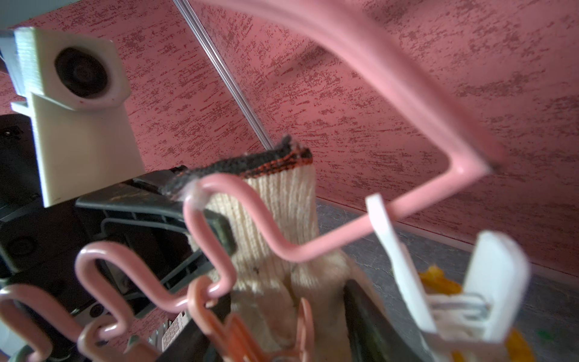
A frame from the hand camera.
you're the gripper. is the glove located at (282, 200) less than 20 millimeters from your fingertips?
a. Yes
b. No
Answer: b
